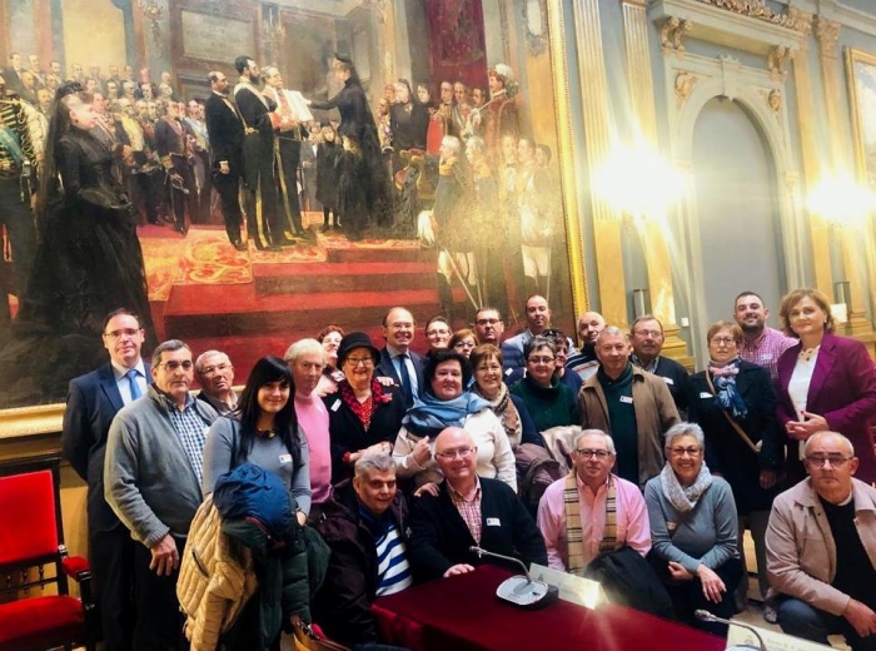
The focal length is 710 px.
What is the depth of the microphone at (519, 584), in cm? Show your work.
Opposite edges: (470, 546), (543, 606)
Physical size across the line of sight ≈ 34.0 cm
Apparent size = sqrt((543 - 470)^2 + (606 - 546)^2) = 94 px
Distance = focal length * physical size / apparent size = 710 * 34.0 / 94 = 256.8 cm
